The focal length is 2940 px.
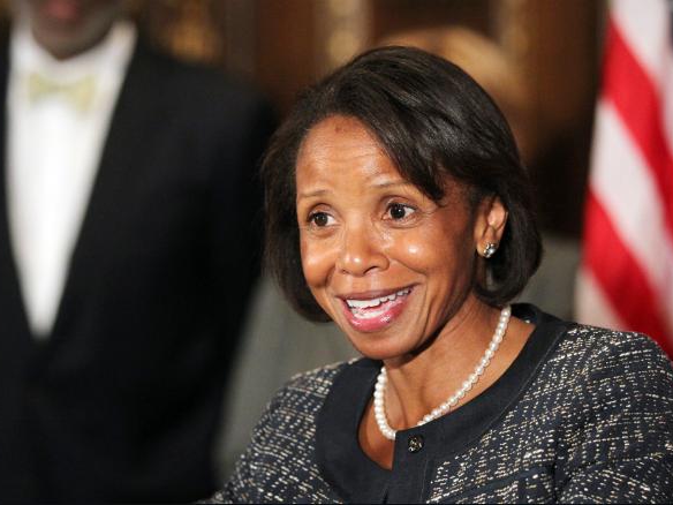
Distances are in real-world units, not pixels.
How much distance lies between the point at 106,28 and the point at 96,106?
210 mm

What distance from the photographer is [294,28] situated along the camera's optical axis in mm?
9526

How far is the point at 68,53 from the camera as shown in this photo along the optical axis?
7.78 m

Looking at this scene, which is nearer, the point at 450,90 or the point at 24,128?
the point at 450,90

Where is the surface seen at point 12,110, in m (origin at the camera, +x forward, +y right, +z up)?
(7.74, -0.85, 0.37)

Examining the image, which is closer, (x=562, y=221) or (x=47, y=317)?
(x=47, y=317)

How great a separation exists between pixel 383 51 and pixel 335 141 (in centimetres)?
16

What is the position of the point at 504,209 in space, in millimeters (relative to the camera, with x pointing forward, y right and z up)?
(4021, 229, 59)

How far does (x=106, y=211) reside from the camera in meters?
7.35

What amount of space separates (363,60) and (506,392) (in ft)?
1.57

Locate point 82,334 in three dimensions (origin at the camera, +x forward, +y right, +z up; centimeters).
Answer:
(722, -62, -20)

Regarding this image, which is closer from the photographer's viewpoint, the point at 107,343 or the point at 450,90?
the point at 450,90

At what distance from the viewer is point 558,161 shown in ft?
28.9

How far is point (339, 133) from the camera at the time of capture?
3.80m

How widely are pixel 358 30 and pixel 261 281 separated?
6.52ft

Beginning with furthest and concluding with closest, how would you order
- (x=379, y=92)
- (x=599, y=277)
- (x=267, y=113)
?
1. (x=267, y=113)
2. (x=599, y=277)
3. (x=379, y=92)

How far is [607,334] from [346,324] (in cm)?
35

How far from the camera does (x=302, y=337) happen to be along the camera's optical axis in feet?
22.3

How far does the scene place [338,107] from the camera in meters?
3.85

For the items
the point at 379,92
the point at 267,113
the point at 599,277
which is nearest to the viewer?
the point at 379,92

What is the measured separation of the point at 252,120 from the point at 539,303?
1.23m

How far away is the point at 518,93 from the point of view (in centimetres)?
801

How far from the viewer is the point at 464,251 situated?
3945 millimetres
